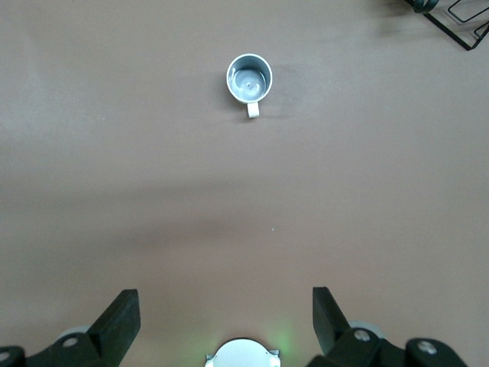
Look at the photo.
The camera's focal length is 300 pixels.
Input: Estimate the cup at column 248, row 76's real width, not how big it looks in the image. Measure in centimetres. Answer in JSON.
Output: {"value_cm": 9.0}
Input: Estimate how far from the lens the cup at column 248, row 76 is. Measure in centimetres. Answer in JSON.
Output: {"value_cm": 60.1}
